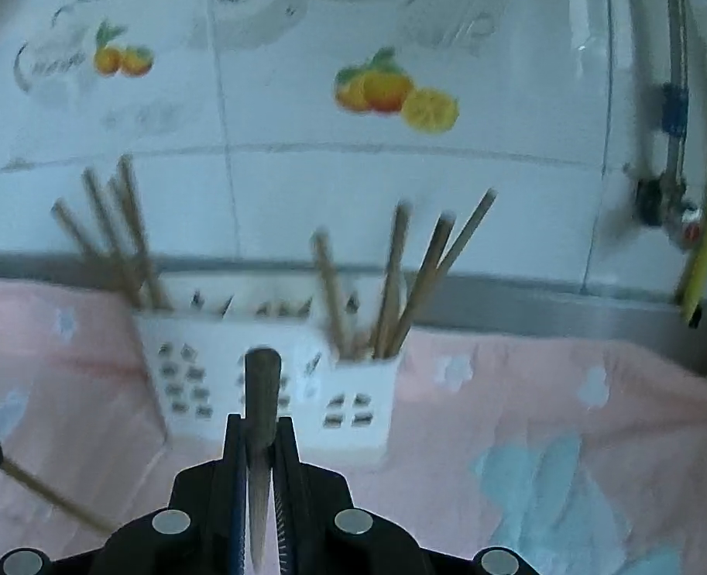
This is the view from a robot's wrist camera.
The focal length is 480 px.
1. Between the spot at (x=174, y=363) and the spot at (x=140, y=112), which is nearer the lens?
the spot at (x=174, y=363)
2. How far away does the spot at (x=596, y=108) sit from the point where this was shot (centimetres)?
approx. 34.0 cm
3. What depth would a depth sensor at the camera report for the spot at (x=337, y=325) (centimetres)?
approx. 29.3 cm
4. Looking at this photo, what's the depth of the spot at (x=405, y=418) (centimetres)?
approx. 42.2 cm
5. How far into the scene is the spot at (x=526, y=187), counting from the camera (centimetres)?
approx. 38.2 cm
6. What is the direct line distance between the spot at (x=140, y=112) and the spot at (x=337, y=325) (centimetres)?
approx. 27.8 cm
